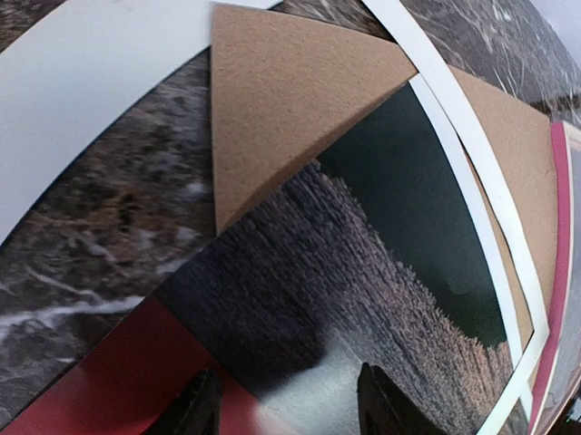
In this image, the depth of the spot at pixel 442,346 is roughly 140 millimeters.
The Euclidean distance from the spot at pixel 368,56 to the spot at pixel 281,236 measures 85 millimeters.
The spot at pixel 324,71 has a depth from the camera of 108 millimeters.
From the look of it, the spot at pixel 255,245 is 98 millimeters from the camera.
Between the spot at pixel 324,71 and the spot at pixel 255,245, the distance is 69 millimeters.
From where the picture was taken, the spot at pixel 281,236 is about 101 millimeters away.
The distance between the camera and the spot at pixel 368,56 comes out to 117 millimeters.
